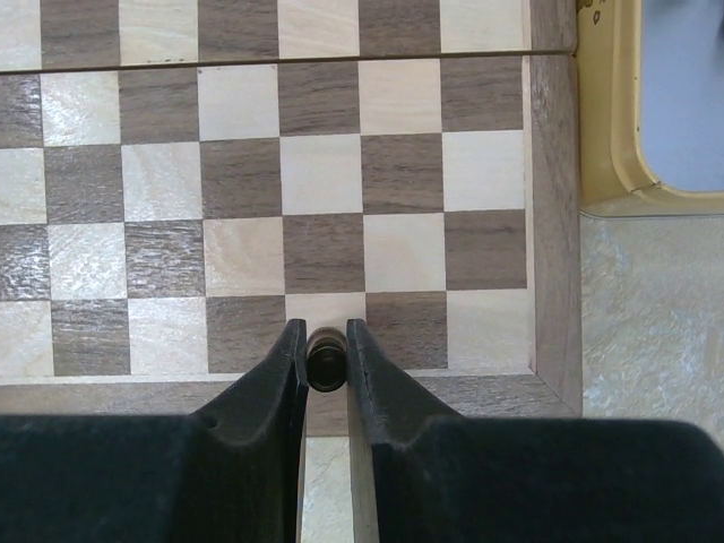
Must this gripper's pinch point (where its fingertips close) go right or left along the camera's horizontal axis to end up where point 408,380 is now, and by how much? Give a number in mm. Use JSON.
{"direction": "right", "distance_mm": 20}

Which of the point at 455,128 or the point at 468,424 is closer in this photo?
the point at 468,424

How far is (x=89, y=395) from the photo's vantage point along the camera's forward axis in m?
0.184

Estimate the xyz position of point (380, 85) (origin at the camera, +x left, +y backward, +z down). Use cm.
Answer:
(-0.7, -18.7, -7.0)

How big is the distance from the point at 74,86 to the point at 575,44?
19.1cm

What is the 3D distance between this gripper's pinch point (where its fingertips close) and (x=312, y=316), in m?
0.039

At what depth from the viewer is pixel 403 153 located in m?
0.188

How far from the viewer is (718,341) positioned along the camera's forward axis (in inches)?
8.62

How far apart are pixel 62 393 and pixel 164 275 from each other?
0.203 feet

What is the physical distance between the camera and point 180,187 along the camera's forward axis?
0.184m

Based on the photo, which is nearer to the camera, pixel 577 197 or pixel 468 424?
pixel 468 424

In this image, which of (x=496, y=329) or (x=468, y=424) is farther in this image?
(x=496, y=329)

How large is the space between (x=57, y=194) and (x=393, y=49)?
140 mm

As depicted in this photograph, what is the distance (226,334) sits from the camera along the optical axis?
186 millimetres

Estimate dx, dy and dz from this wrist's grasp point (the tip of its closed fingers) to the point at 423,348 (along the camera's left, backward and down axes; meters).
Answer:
(-0.034, -0.040, 0.012)

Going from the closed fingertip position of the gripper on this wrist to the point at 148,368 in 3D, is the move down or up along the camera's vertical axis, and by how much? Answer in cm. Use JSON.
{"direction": "down", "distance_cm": 2.0}

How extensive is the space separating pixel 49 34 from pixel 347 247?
0.141 m

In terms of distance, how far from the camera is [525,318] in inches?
7.49

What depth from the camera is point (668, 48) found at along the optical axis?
8.43 inches

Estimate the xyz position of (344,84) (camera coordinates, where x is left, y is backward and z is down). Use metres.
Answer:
(0.007, -0.186, -0.071)

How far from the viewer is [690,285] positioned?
0.717 ft

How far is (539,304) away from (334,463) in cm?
10.9

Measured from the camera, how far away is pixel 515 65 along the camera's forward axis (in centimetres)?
18.9

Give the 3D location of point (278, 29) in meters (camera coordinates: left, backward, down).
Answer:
(0.032, -0.185, -0.092)

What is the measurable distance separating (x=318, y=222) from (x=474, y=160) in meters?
0.063
